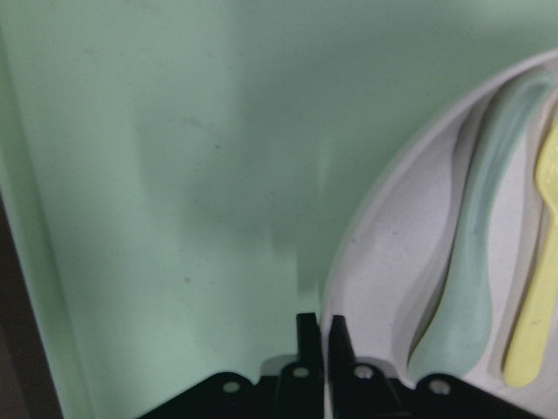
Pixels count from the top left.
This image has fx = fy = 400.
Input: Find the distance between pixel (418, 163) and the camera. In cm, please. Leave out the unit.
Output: 16.7
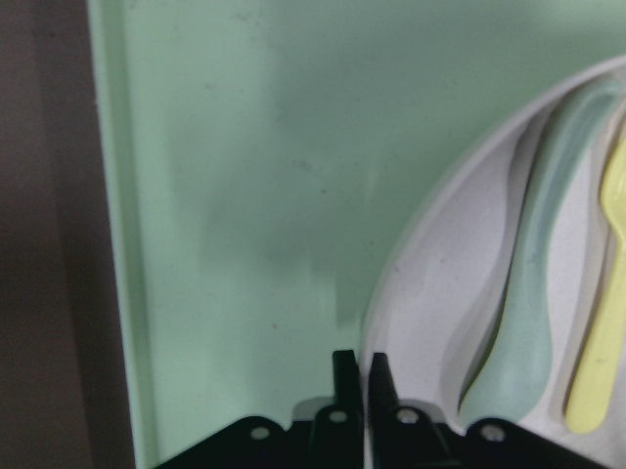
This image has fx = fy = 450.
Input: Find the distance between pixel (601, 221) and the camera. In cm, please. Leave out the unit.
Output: 17.9
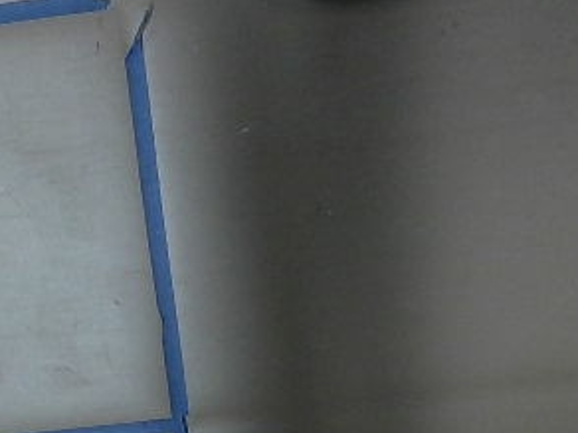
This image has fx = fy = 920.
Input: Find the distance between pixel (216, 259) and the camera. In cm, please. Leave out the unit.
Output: 49.7
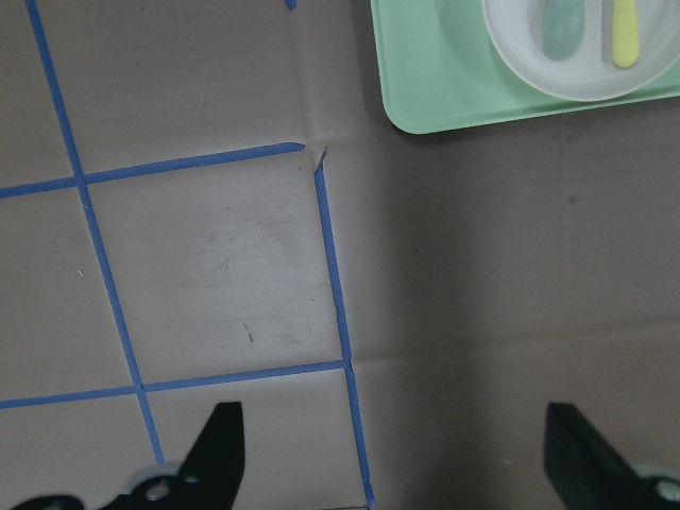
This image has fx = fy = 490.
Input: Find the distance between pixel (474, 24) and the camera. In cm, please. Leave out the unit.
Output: 45.3
